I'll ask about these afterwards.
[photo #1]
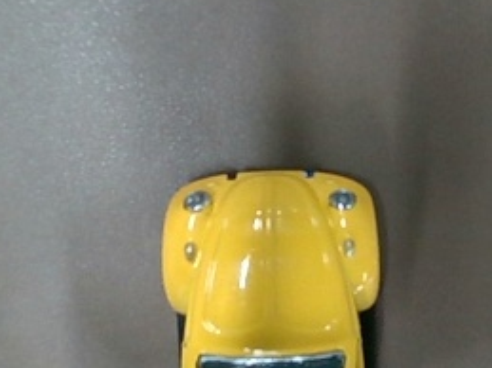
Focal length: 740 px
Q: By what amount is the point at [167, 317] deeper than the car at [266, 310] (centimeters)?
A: 3.2 centimetres.
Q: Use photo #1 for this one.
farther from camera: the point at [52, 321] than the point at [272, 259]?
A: Yes.
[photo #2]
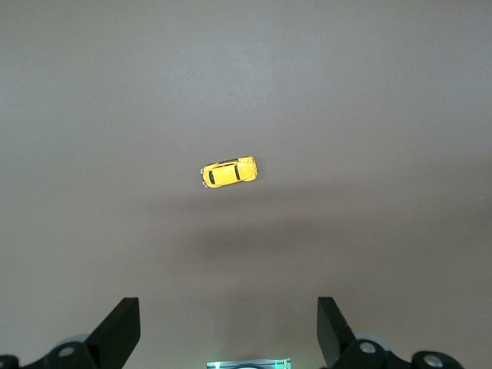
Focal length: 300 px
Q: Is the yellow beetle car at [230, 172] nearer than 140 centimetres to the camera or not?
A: Yes.
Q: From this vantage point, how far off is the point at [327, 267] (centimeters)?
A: 64.2 centimetres.
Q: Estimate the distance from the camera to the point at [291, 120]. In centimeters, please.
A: 58.1 centimetres.
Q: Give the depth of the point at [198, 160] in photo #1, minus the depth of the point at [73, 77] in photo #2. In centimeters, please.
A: -39.6 centimetres.
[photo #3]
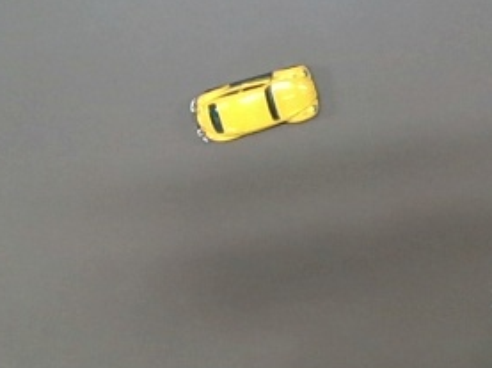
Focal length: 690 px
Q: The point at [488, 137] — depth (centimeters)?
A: 59.5 centimetres.
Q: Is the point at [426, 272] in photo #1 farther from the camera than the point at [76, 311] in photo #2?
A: No.
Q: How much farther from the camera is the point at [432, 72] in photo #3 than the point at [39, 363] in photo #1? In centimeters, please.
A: 40.1 centimetres.
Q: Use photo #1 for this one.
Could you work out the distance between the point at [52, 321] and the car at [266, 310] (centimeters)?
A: 6.1 centimetres.
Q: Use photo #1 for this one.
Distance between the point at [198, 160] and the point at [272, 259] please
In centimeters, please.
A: 3.5 centimetres.
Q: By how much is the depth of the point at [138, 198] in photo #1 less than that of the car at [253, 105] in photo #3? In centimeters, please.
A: 40.3 centimetres.
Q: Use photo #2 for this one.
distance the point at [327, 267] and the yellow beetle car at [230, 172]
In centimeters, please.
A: 29.4 centimetres.
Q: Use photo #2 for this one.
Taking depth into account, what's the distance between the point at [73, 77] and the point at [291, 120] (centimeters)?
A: 42.2 centimetres.
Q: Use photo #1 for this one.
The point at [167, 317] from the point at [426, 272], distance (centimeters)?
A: 6.3 centimetres.
